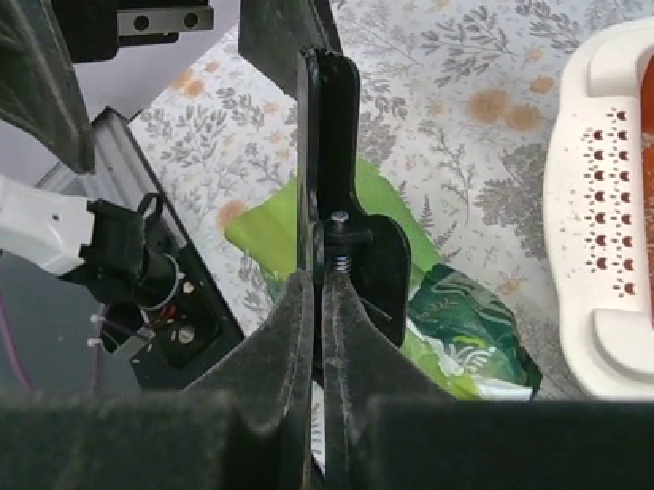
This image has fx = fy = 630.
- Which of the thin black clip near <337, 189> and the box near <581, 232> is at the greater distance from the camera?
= box
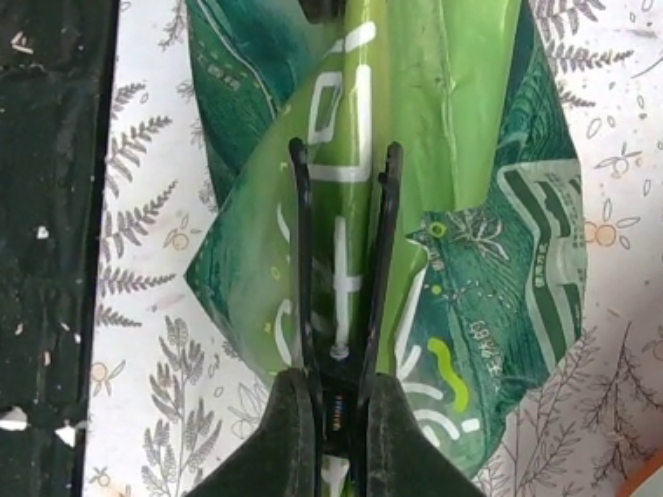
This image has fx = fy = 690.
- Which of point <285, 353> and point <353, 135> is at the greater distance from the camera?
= point <285, 353>
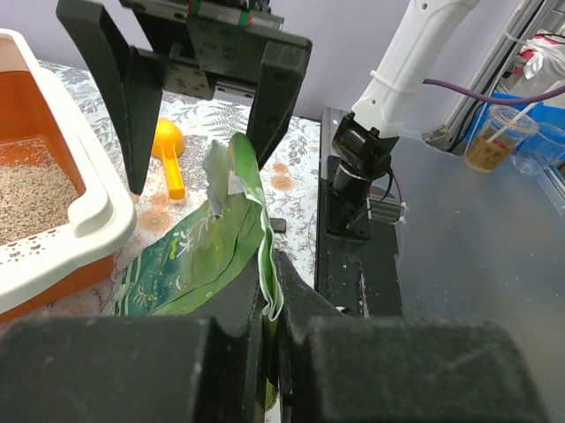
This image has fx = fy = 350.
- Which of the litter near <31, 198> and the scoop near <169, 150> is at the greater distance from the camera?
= scoop
